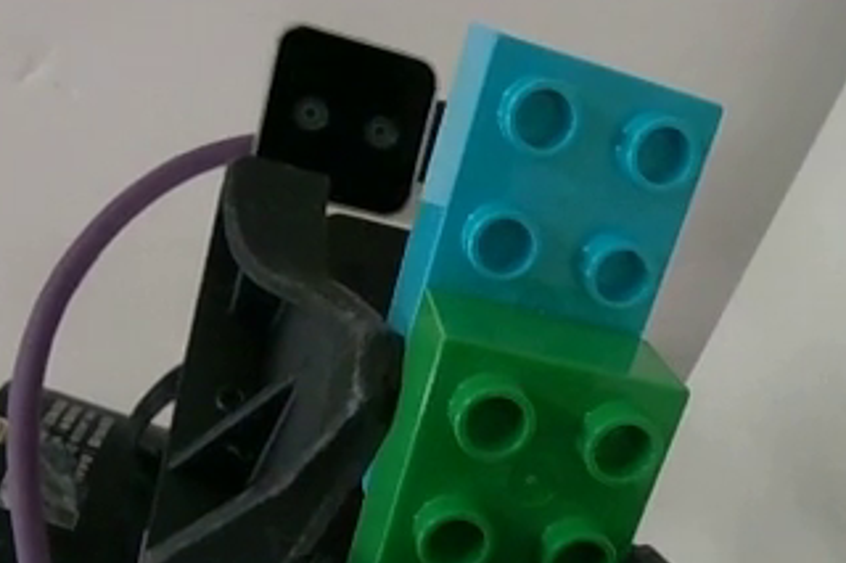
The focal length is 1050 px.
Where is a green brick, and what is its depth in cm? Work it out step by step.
Pixel: (524, 450)
Endpoints: (383, 444), (642, 509)
Apparent size = sqrt((642 - 383)**2 + (509 - 444)**2) = 267 px
True size ~ 3.4 cm
Depth = focal length * true size / apparent size = 1050 * 3.4 / 267 = 13.4 cm
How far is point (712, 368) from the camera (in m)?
0.634
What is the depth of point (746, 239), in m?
0.714
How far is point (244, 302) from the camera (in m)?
0.213
